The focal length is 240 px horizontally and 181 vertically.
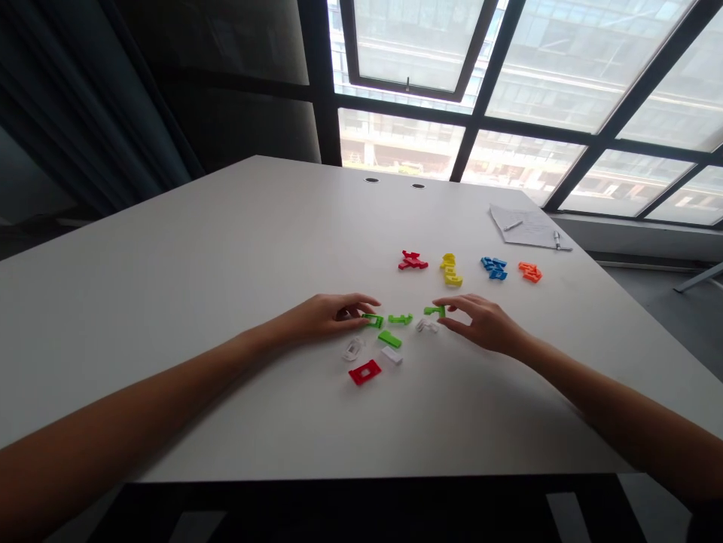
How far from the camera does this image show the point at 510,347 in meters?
0.28

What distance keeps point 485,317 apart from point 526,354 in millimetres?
79

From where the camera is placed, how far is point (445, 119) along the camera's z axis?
121.1 cm

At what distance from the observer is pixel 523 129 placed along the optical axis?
118.7 centimetres

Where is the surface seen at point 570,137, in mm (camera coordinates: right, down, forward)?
(1263, -1095, 1177)

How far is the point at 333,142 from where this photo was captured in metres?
1.53

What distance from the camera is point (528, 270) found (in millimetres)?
496

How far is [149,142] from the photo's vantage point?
1.57 m

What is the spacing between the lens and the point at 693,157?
1.09 m

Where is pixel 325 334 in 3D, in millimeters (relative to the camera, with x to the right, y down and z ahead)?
(-45, 116, 349)

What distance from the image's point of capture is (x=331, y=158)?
5.306ft

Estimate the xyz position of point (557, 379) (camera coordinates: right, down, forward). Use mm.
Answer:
(251, 188, 254)

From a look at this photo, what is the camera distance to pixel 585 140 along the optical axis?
117.3 cm
